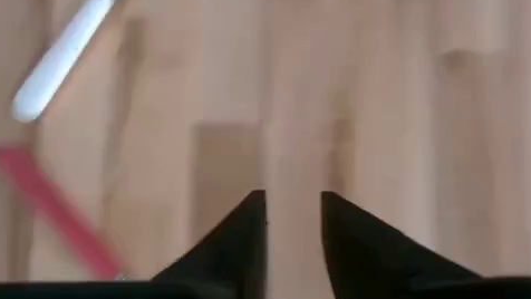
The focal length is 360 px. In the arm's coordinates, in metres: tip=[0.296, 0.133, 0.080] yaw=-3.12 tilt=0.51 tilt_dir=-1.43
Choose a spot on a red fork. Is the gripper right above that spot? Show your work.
Red fork: pixel (56, 214)
Going straight down, the gripper lands at: (294, 200)
Error right in the picture ≈ -0.131 m
Error up in the picture ≈ -0.009 m
Picture right, in the arm's axes = (cos(yaw), sin(yaw)) = (cos(-3.12), sin(-3.12)) = (-1.000, -0.022)
Picture up, in the arm's axes = (-sin(yaw), cos(yaw)) = (0.022, -1.000)
Move = error right × picture right + error up × picture up = -0.131 × (-1.000, -0.022) + (-0.009) × (0.022, -1.000) = (0.131, 0.012) m
Goal = tip + move = (0.296, 0.133) + (0.131, 0.012) = (0.427, 0.145) m
Distance to move = √(0.131² + 0.012²) = 0.132 m
Lined up (within 0.02 m)? 0.132 ≥ 0.02, so no
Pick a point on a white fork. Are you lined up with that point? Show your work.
White fork: pixel (66, 47)
Going straight down, the gripper lands at: (294, 200)
Error right in the picture ≈ -0.129 m
Error up in the picture ≈ 0.086 m
Picture right, in the arm's axes = (cos(yaw), sin(yaw)) = (cos(-3.12), sin(-3.12)) = (-1.000, -0.022)
Picture up, in the arm's axes = (-sin(yaw), cos(yaw)) = (0.022, -1.000)
Move = error right × picture right + error up × picture up = -0.129 × (-1.000, -0.022) + 0.086 × (0.022, -1.000) = (0.131, -0.083) m
Goal = tip + move = (0.296, 0.133) + (0.131, -0.083) = (0.427, 0.050) m
Distance to move = √(0.131² + (-0.083)²) = 0.155 m
Lined up (within 0.02 m)? 0.155 ≥ 0.02, so no
